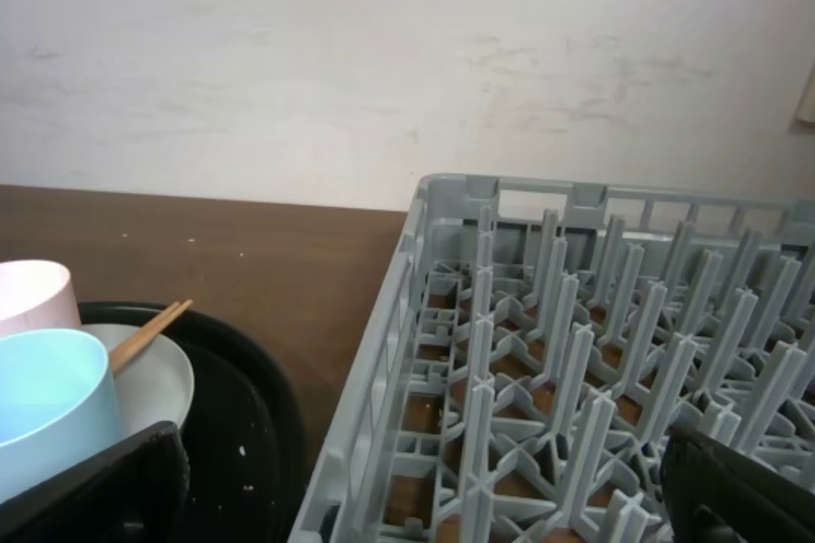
* **the light-blue cup at (14, 371) depth:** 24.4 cm
* **lateral correction for the small pink cup at (6, 299):** left
* **the light-blue cup at (14, 371) lateral displacement from the gripper axis:** left: 20.3 cm
* **the grey rack at (509, 420) left-right offset from the gripper axis:** right: 5.6 cm
* **the grey rack at (509, 420) offset from the fingertips along pointing direction:** 16.6 cm
